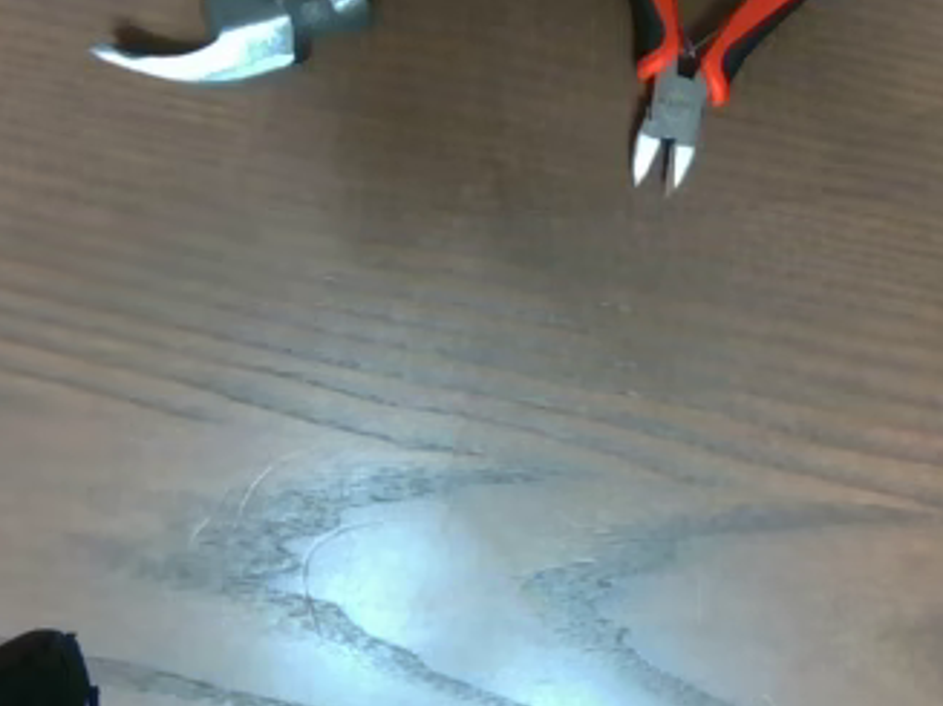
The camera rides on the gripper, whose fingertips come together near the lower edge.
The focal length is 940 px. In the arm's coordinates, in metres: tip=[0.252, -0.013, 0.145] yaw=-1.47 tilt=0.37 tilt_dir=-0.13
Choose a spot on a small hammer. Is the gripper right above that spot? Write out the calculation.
Small hammer: at (266, 18)
Where the gripper would land: (499, 430)
Offset right in the picture ≈ -0.056 m
Offset up in the picture ≈ 0.102 m
Picture right, in the arm's axes = (cos(yaw), sin(yaw)) = (cos(-1.47), sin(-1.47)) = (0.101, -0.995)
Picture up, in the arm's axes = (-sin(yaw), cos(yaw)) = (0.995, 0.101)
Move = offset right × picture right + offset up × picture up = -0.056 × (0.101, -0.995) + 0.102 × (0.995, 0.101) = (0.096, 0.066) m
Target = tip + move = (0.252, -0.013) + (0.096, 0.066) = (0.348, 0.053) m
Distance to move = √(0.096² + 0.066²) = 0.116 m
Lined up (within 0.02 m)? 0.116 ≥ 0.02, so no
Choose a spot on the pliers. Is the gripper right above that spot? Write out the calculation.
Pliers: at (682, 70)
Where the gripper would land: (499, 430)
Offset right in the picture ≈ 0.046 m
Offset up in the picture ≈ 0.093 m
Picture right, in the arm's axes = (cos(yaw), sin(yaw)) = (cos(-1.47), sin(-1.47)) = (0.101, -0.995)
Picture up, in the arm's axes = (-sin(yaw), cos(yaw)) = (0.995, 0.101)
Move = offset right × picture right + offset up × picture up = 0.046 × (0.101, -0.995) + 0.093 × (0.995, 0.101) = (0.097, -0.036) m
Target = tip + move = (0.252, -0.013) + (0.097, -0.036) = (0.349, -0.049) m
Distance to move = √(0.097² + (-0.036)²) = 0.103 m
Lined up (within 0.02 m)? 0.103 ≥ 0.02, so no
